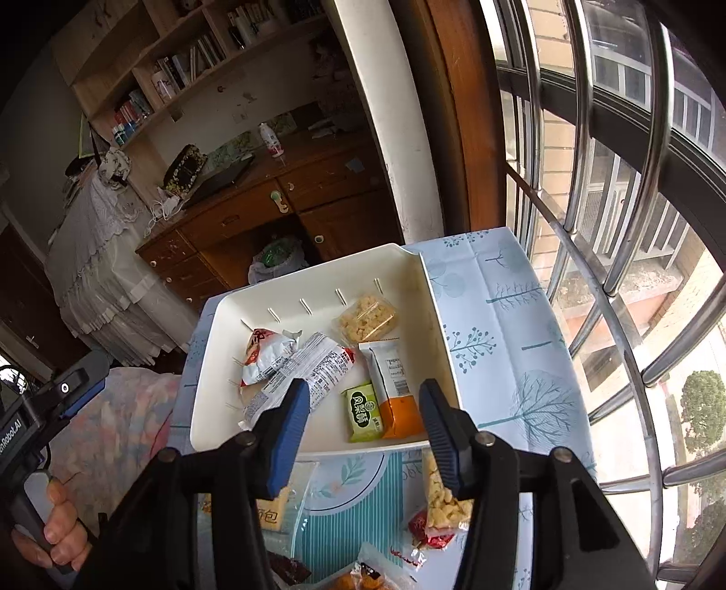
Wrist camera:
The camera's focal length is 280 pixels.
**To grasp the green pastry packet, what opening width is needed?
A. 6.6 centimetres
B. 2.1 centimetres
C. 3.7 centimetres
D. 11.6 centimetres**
C

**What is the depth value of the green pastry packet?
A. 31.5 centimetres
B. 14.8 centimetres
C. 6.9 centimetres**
A

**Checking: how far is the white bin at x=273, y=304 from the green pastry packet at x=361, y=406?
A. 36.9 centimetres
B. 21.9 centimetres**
B

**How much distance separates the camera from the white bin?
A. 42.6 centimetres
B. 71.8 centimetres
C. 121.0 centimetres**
A

